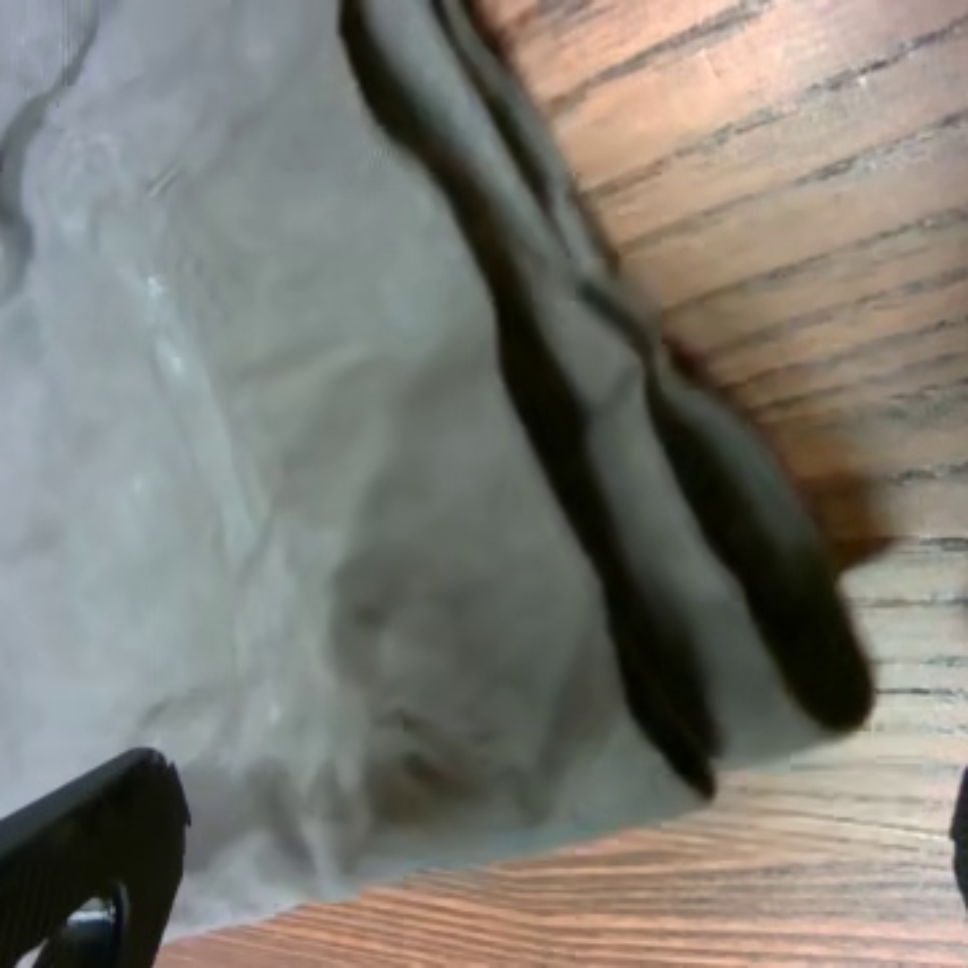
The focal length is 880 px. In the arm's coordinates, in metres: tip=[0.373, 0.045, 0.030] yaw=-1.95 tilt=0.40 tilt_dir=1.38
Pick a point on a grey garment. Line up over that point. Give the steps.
Grey garment: pixel (232, 471)
Going straight down, the gripper lands at: (669, 608)
Error right in the picture ≈ -0.077 m
Error up in the picture ≈ 0.006 m
Picture right, in the arm's axes = (cos(yaw), sin(yaw)) = (cos(-1.95), sin(-1.95)) = (-0.370, -0.929)
Picture up, in the arm's axes = (-sin(yaw), cos(yaw)) = (0.929, -0.370)
Move = error right * picture right + error up * picture up = -0.077 * (-0.370, -0.929) + 0.006 * (0.929, -0.370) = (0.034, 0.069) m
Target = tip + move = (0.373, 0.045) + (0.034, 0.069) = (0.407, 0.114) m
Length of the move = sqrt(0.034^2 + 0.069^2) = 0.077 m
Lined up already (within 0.02 m)? 0.077 >= 0.02, so no
